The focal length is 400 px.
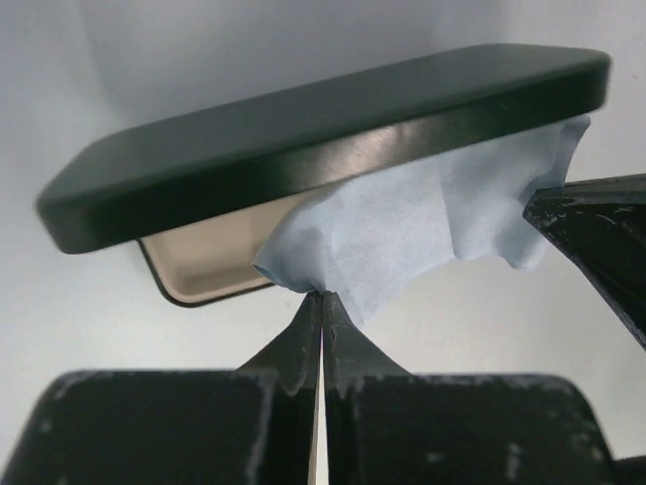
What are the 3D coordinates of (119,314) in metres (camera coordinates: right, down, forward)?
(-0.101, 0.034, 0.192)

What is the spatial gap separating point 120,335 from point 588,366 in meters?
0.311

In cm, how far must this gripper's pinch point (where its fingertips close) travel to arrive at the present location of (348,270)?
1.7

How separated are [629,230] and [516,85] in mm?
60

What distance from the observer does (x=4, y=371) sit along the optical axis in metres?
0.190

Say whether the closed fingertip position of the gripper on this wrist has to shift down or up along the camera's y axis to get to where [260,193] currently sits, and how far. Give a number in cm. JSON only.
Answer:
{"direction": "up", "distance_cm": 3.1}

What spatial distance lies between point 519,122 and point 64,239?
0.124 meters

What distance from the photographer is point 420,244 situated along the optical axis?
0.171 metres

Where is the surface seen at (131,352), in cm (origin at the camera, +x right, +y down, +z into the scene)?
(-10.0, 5.5, 20.1)

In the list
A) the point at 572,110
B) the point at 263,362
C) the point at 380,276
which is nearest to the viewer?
the point at 263,362

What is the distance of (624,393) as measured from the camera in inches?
12.11

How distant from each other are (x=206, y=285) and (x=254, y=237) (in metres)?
0.033

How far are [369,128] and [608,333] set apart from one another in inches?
10.80

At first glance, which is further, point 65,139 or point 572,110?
point 65,139

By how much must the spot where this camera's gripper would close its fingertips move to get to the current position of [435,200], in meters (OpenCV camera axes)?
(0.047, -0.036, 0.014)

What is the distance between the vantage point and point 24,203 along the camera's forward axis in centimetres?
16.4

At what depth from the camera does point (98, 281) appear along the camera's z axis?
0.601 ft

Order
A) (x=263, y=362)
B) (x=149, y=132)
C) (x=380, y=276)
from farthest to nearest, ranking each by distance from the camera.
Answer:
(x=380, y=276), (x=149, y=132), (x=263, y=362)

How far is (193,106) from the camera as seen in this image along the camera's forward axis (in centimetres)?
16.4

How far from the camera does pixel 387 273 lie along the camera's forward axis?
0.170m

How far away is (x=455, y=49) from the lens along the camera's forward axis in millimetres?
180

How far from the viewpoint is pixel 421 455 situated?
1.19 inches

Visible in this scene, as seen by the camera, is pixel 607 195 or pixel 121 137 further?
pixel 121 137

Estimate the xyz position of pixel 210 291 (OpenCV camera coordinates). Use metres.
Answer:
(-0.056, 0.022, 0.191)

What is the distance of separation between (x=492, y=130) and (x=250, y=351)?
0.166m

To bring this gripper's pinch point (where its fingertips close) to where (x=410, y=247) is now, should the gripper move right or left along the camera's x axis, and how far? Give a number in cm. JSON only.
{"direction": "right", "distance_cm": 3.8}

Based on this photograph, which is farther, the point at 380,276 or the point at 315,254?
the point at 380,276
